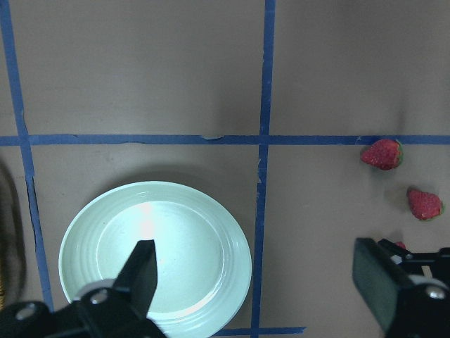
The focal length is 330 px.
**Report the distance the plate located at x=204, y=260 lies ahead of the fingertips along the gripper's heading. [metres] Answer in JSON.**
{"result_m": 0.185}

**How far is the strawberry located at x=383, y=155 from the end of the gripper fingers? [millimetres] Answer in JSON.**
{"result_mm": 223}

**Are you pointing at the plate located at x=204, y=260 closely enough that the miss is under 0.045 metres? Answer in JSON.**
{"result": false}

